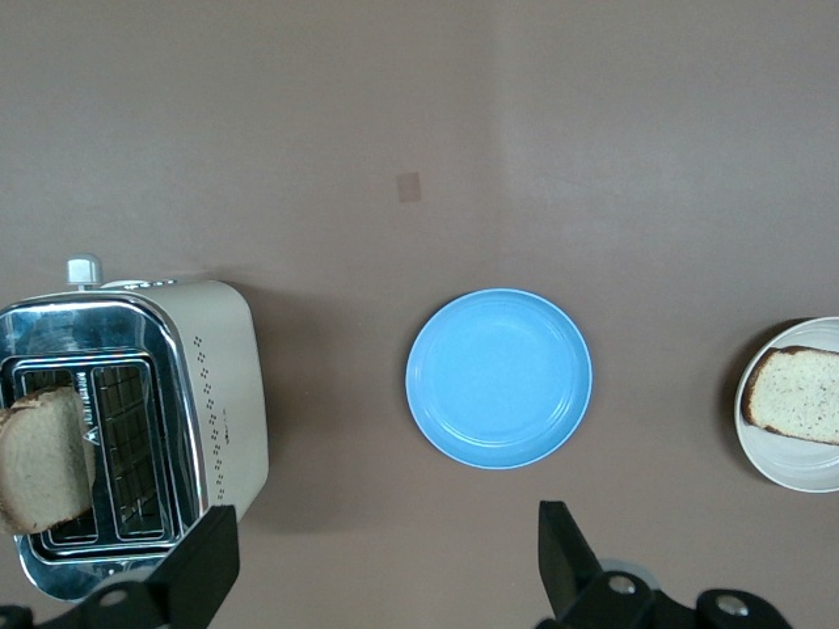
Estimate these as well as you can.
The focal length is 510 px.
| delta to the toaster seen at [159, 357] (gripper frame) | Left by 187 millimeters / up by 16 millimeters / forward by 214 millimeters |
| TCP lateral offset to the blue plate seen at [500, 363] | Right by 93 millimeters |
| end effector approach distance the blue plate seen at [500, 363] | 393 millimeters |
